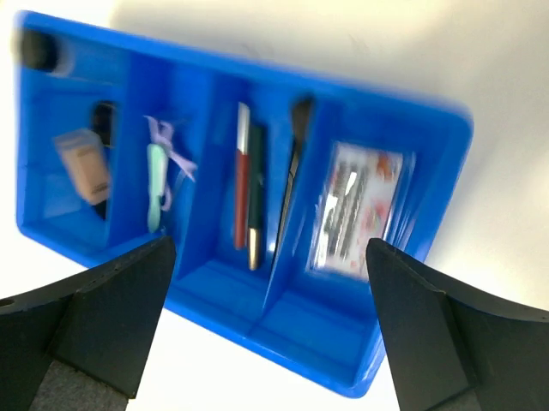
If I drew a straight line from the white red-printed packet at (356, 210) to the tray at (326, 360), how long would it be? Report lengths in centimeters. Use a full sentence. The distance separating the white red-printed packet at (356, 210) and the tray at (326, 360) is roughly 12.1 centimeters.
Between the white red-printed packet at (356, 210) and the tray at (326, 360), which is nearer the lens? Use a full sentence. Checking the tray at (326, 360) against the white red-printed packet at (356, 210), the one with less depth is the tray.
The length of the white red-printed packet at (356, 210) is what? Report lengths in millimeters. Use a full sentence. Based on the photo, the length of the white red-printed packet at (356, 210) is estimated at 112 millimeters.
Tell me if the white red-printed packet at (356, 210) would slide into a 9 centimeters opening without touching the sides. Yes
